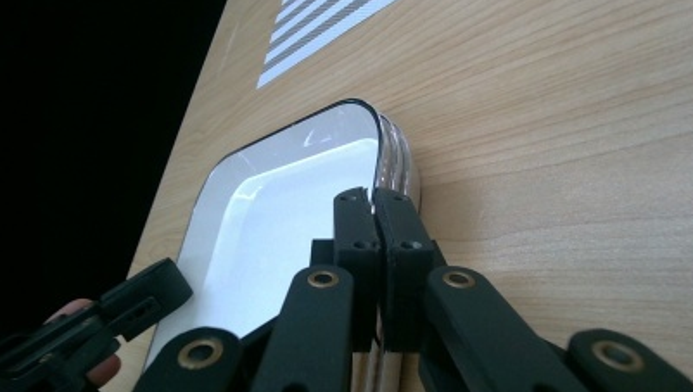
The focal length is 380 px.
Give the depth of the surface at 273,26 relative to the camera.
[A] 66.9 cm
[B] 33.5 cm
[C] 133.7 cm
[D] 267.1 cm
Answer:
B
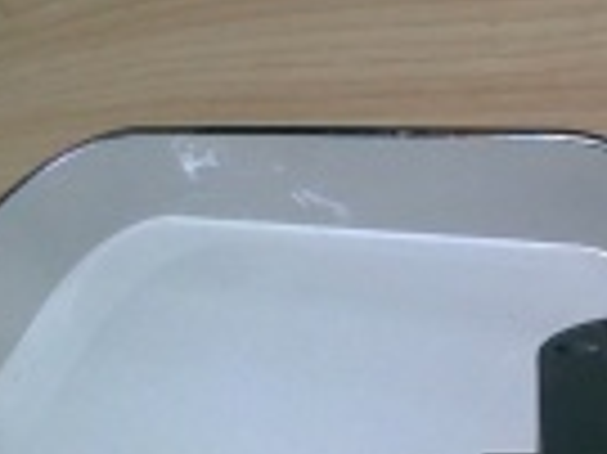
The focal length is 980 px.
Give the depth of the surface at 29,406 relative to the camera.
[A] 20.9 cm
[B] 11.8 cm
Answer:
A
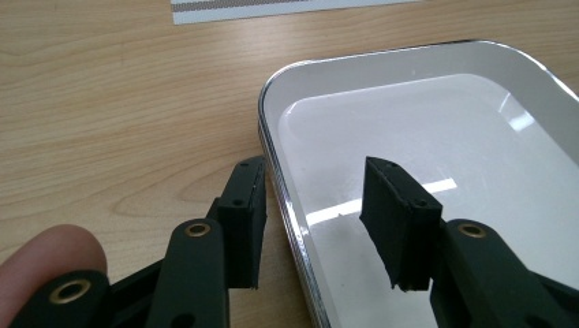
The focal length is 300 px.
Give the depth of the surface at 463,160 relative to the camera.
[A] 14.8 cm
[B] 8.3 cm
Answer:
A
